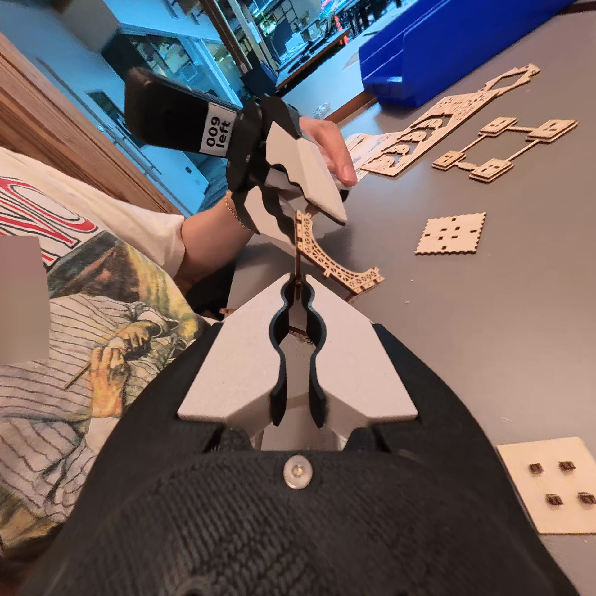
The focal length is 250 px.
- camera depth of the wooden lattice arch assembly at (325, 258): 14 centimeters.
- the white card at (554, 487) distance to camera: 11 centimeters.
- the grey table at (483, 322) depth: 17 centimeters.
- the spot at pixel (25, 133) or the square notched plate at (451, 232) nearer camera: The square notched plate at (451, 232).
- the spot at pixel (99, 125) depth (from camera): 333 centimeters.
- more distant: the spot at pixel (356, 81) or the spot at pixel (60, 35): The spot at pixel (60, 35).
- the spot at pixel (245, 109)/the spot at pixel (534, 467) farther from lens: The spot at pixel (245, 109).
